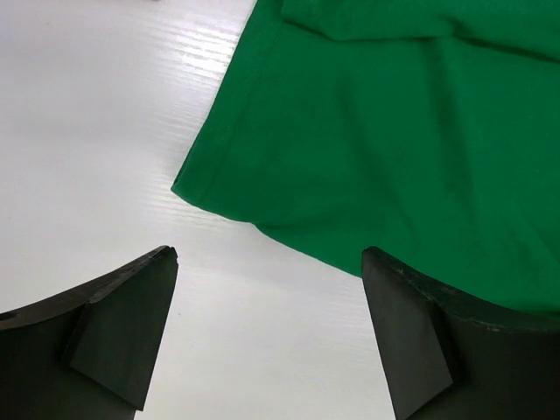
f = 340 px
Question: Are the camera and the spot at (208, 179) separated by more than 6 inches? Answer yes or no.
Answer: Yes

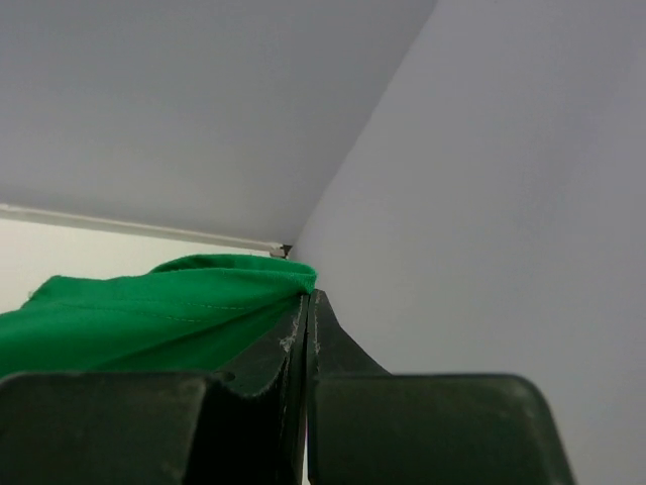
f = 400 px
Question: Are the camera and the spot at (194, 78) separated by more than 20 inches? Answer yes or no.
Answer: Yes

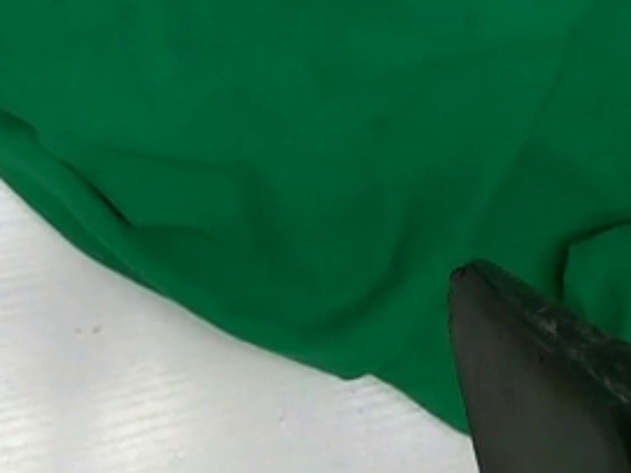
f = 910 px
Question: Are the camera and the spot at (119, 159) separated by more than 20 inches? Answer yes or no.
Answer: No

